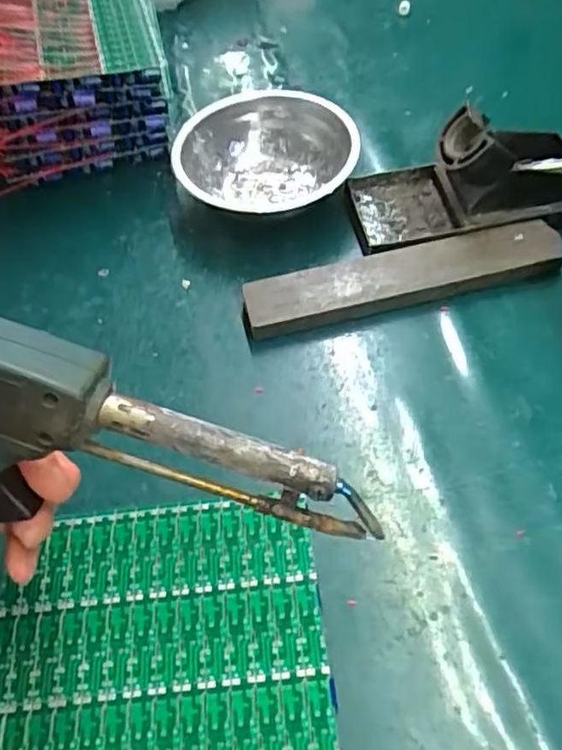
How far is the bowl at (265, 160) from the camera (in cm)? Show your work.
Edges: (170, 152), (360, 152)
Actual size: about 13.8 cm
Size in pixels = 360 - 170 = 190 px
Focal length: about 630 px
Depth = focal length * actual size / size in pixels = 630 * 13.8 / 190 = 45.8 cm
